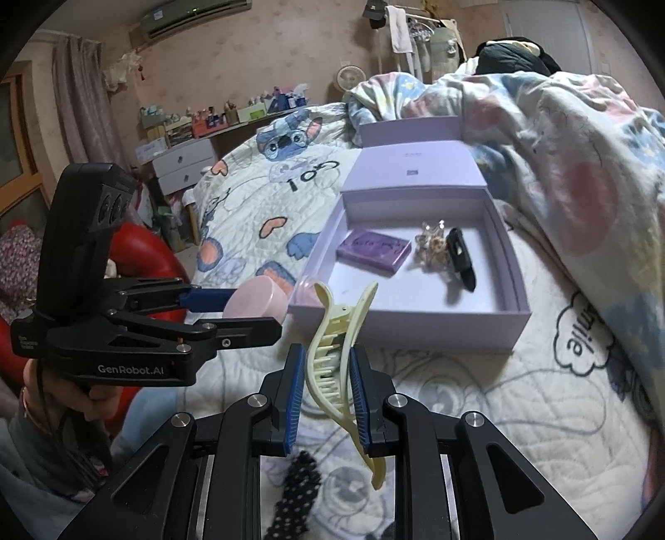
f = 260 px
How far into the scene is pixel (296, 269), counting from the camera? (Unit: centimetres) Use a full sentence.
The camera is separated from pixel (296, 269) by 36.5 cm.

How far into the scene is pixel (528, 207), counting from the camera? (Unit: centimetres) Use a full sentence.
The camera is separated from pixel (528, 207) by 28.0 cm.

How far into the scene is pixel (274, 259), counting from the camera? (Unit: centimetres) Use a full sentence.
The camera is separated from pixel (274, 259) by 38.2 cm.

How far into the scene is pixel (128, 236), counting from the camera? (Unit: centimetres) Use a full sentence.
The camera is separated from pixel (128, 236) by 69.9 cm.

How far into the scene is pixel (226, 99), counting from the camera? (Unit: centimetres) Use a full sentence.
The camera is separated from pixel (226, 99) by 141.1 cm.

